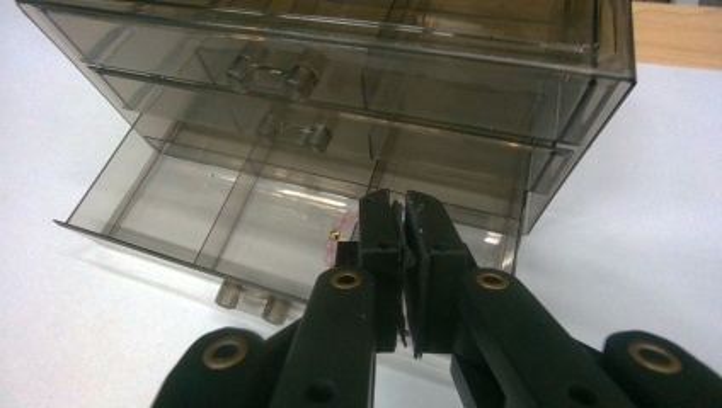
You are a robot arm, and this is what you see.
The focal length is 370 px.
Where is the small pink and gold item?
In the open bottom drawer
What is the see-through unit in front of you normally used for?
It is normally used for storing and sorting small items.
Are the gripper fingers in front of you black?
Yes, they're black.
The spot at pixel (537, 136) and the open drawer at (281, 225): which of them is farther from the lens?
open drawer at (281, 225)
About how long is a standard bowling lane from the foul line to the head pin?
About 18 metres (60 feet)
